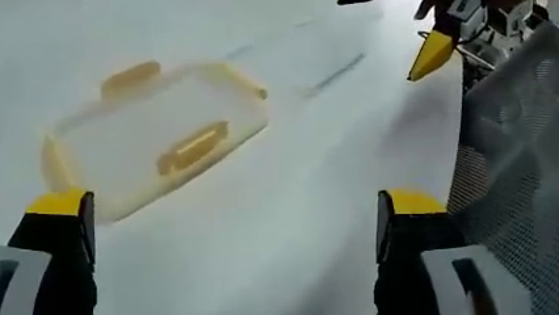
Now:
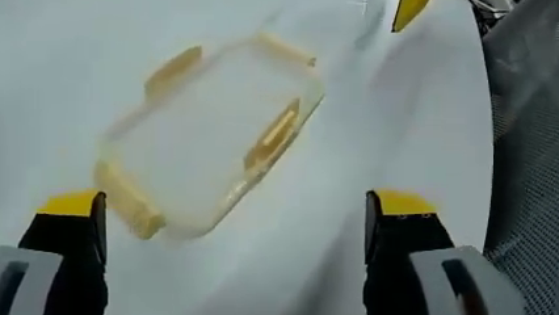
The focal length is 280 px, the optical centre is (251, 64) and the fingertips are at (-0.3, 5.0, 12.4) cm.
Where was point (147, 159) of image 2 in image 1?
[87, 151]
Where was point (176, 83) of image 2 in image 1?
[133, 92]
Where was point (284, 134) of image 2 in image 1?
[204, 150]
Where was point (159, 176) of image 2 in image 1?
[92, 167]
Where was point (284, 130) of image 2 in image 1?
[203, 146]
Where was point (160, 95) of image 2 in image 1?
[116, 99]
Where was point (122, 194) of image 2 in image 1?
[59, 176]
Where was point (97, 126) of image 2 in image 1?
[57, 117]
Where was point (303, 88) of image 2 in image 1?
[243, 115]
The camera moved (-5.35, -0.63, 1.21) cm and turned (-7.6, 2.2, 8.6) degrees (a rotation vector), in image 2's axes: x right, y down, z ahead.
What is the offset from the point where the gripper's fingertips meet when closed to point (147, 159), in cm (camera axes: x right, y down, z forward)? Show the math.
In image 1: (87, 151)
Lens distortion: too large to triangulate
Estimated depth ~ 18.8 cm
Right of the camera ~ -7.7 cm
Down from the camera ~ 7.0 cm
From the fingertips = (right, down, depth) - fingertips = (-7.7, 7.0, 18.8) - (-0.3, 5.0, 12.4) = (-7.4, 2.0, 6.4) cm
Between the fingers? no
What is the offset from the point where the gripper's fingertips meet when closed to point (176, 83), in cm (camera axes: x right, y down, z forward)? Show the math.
In image 1: (133, 92)
Lens distortion: too large to triangulate
Estimated depth ~ 24.5 cm
Right of the camera = (x - centre x) * depth / focal length = (176 - 251) * 24.5 / 280 = -6.6 cm
Down from the camera = (y - centre y) * depth / focal length = (83 - 64) * 24.5 / 280 = 1.7 cm
From the fingertips = (right, down, depth) - fingertips = (-6.6, 1.7, 24.5) - (-0.3, 5.0, 12.4) = (-6.3, -3.3, 12.1) cm
Between the fingers? no
